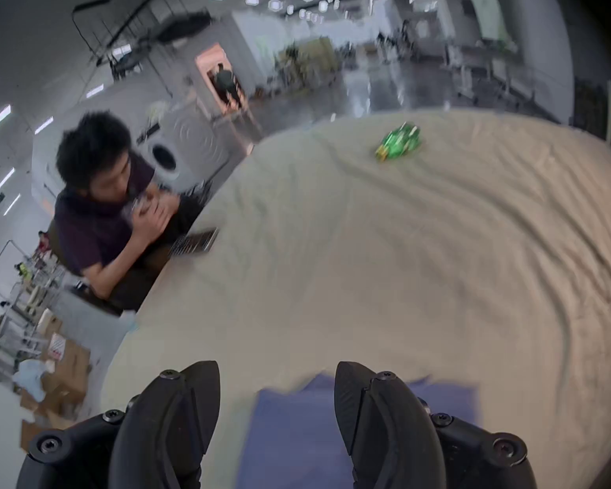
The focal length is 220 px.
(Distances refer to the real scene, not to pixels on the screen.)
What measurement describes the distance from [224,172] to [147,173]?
5.704 ft

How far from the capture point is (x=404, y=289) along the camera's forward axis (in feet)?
0.968

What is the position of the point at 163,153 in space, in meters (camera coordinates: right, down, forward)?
(-1.377, -0.952, 1.838)

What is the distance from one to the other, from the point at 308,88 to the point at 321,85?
36.8 cm

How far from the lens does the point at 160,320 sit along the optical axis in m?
0.400

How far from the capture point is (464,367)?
0.198m

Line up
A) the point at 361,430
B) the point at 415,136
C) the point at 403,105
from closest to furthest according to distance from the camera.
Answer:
the point at 361,430
the point at 415,136
the point at 403,105

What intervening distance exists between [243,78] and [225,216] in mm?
6905

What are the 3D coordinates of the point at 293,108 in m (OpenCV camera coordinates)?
(-0.156, -2.444, 3.578)

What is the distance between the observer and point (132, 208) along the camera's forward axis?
49.1 centimetres

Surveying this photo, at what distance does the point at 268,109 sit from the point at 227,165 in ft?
9.051

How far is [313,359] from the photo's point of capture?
0.267m

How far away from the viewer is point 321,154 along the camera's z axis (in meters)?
0.667

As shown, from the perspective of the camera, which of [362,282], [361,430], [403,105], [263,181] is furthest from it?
[403,105]

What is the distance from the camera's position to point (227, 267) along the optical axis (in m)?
0.444

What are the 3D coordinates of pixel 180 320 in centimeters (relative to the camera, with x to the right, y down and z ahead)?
(-24.9, 15.1, 38.3)

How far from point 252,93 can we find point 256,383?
7.242m

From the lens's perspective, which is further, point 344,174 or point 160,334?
point 344,174

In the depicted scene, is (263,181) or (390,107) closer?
(263,181)

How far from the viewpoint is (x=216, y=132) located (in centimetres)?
216.8

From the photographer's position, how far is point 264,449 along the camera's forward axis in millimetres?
165

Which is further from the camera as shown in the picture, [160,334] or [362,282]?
[160,334]

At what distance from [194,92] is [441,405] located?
7.925m
